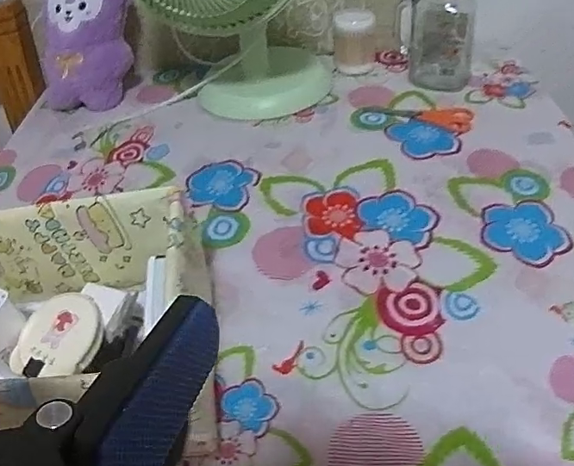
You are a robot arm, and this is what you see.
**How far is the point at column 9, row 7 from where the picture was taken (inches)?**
25.3

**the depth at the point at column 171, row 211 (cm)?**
34.7

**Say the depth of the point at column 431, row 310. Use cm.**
38.1

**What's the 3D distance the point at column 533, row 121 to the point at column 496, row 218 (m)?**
0.188

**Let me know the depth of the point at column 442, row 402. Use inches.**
12.7

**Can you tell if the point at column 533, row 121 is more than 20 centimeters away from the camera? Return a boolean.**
True

